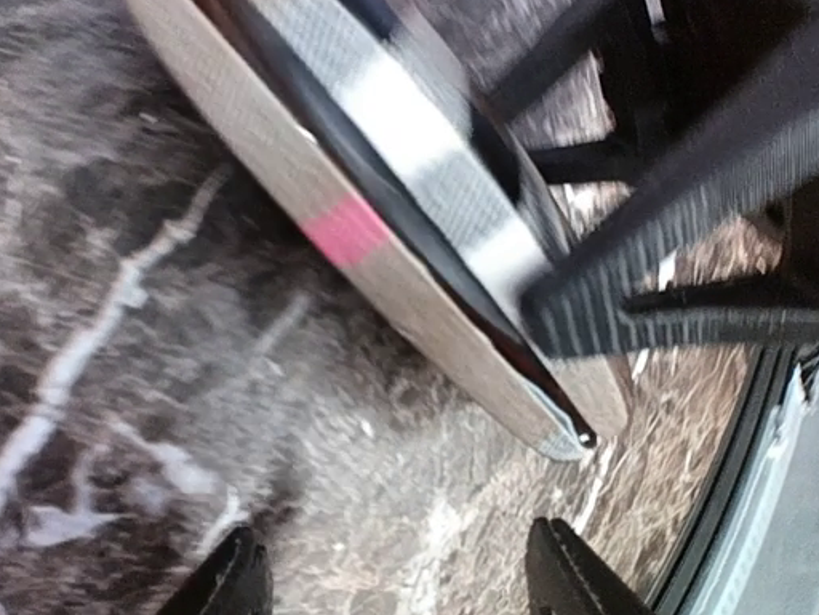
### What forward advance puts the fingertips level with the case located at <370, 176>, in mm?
I'd say 16mm.

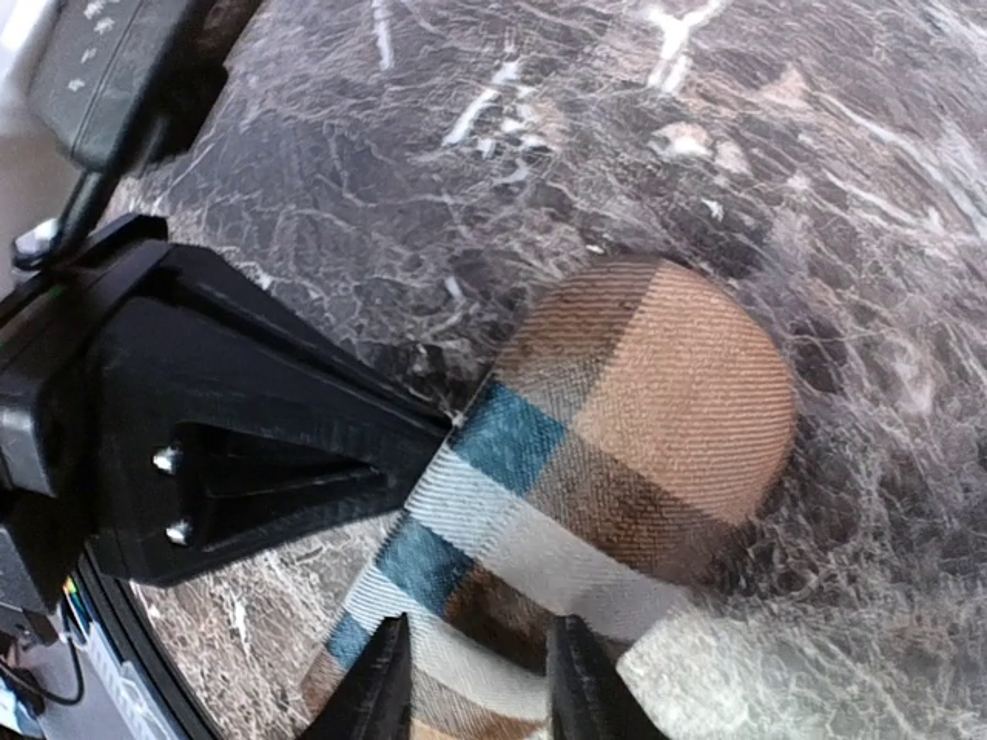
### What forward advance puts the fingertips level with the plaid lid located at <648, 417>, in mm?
I'd say 18mm.

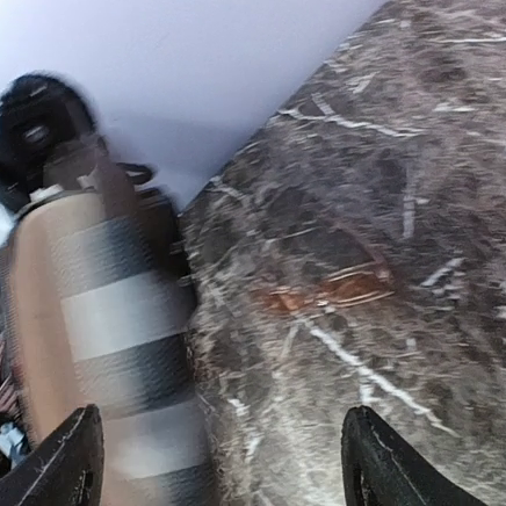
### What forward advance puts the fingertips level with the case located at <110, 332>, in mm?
I'd say 53mm.

